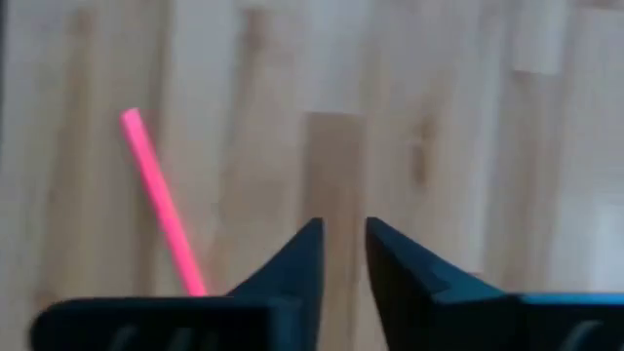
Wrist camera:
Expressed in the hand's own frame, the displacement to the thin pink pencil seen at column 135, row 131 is 12 centimetres to the left, 1 centimetre up and 9 centimetres forward.
